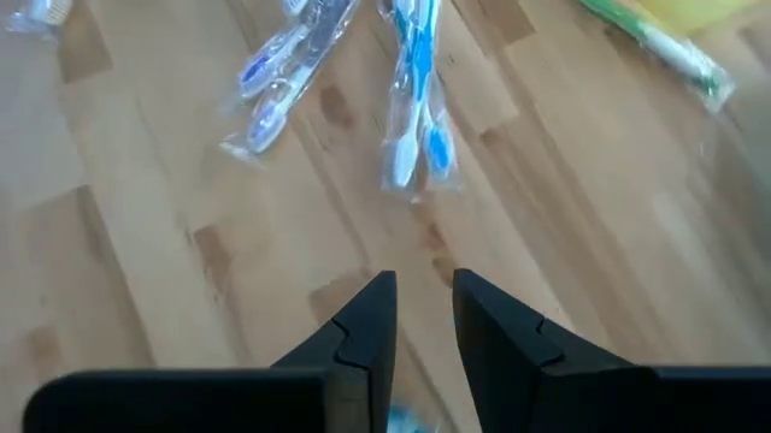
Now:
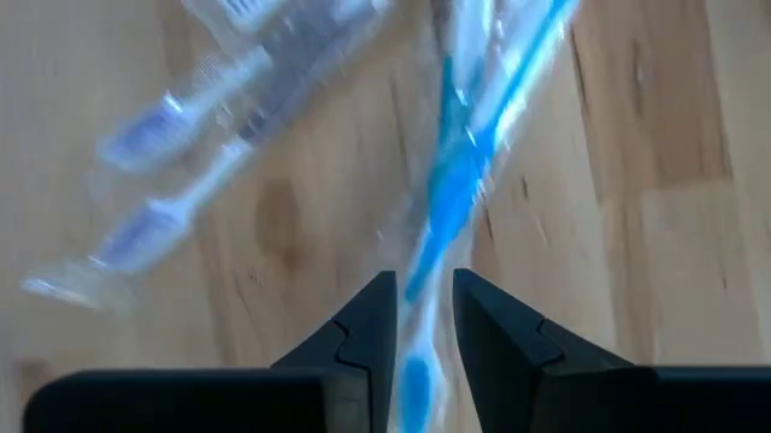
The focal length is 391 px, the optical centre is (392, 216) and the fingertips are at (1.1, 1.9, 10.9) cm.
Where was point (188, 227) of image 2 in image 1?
[288, 117]
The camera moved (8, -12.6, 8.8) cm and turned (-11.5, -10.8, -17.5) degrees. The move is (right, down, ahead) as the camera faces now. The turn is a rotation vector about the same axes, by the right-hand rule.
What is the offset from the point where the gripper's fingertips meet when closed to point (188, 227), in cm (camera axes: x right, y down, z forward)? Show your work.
Same point in image 1: (288, 117)
Lens distortion: small
With the camera's turn undone = (288, 117) rotated by (11.5, 10.8, 17.5) degrees = (406, 15)
Disparity in x = 406 − 188 = 218 px
Pixels from centre = 406 − 392 = 14 px
Depth = (focal length × move right − pixels from centre × move ahead) ÷ disparity = (391 × 8 − 14 × 8.8) ÷ 218 = (3128 − 123.2) ÷ 218 = 3004.8 ÷ 218 = 13.8 cm
Right of the camera = (x − centre x) × depth ÷ focal length = (188 − 392) × 13.8 ÷ 391 = -7.2 cm
Down from the camera = (y − centre y) × depth ÷ focal length = (227 − 216) × 13.8 ÷ 391 = 0.4 cm
Offset = (right, down, depth) − fingertips = (-7.2, 0.4, 13.8) − (1.1, 1.9, 10.9) = (-8.3, -1.5, 2.9) cm
Would the fingertips close on that exact spot? no
